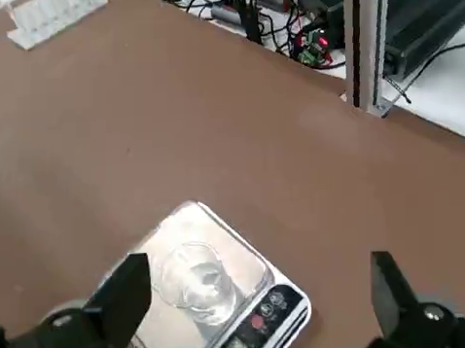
Compared with the jaws, the balance at (221, 300) is off to the left.
Pointing the TCP at the balance at (221, 300) means moving it in the image down.
